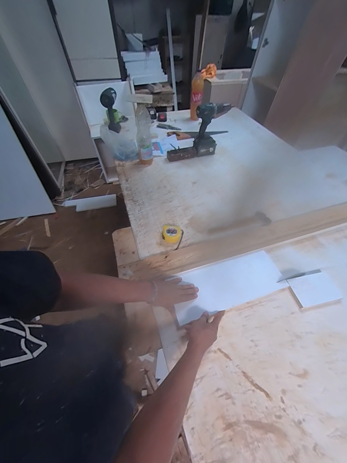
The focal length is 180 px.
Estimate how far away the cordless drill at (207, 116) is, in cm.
112.2
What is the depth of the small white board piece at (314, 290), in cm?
65.7
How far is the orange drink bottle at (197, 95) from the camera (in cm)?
144.1
